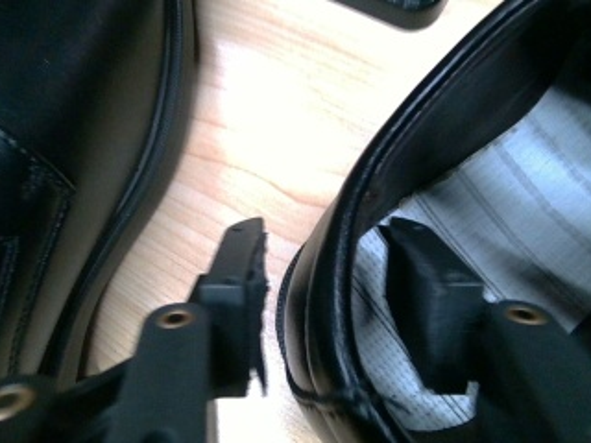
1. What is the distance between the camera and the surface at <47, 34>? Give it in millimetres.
about 115 millimetres
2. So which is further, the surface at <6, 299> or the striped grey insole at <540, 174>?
the striped grey insole at <540, 174>
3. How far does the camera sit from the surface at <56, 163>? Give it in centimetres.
about 11.1 centimetres
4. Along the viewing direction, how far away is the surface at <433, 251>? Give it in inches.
about 3.2 inches
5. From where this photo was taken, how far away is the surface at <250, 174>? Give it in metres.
about 0.165 metres
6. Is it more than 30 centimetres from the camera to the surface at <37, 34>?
no
